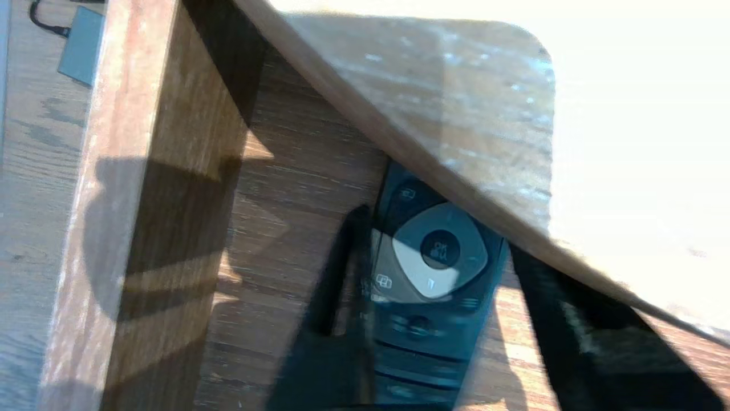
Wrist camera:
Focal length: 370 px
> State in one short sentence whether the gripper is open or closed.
The gripper is open.
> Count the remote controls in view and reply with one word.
One
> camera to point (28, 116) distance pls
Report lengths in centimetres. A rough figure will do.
59 cm.
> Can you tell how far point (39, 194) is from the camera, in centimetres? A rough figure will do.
60 cm.
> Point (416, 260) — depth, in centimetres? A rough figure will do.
11 cm.
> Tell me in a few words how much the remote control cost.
Can't tell from the photo.
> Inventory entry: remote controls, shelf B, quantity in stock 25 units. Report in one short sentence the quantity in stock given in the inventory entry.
The quantity in stock is 25 units.
